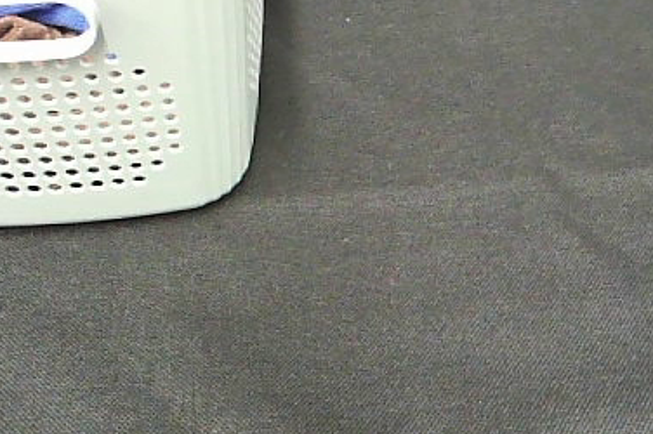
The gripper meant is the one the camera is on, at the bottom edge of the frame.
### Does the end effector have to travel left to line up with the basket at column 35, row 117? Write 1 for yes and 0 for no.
1

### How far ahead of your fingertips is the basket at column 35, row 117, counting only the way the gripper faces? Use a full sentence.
The approach depth from the fingertips to the basket at column 35, row 117 is about 11.0in.

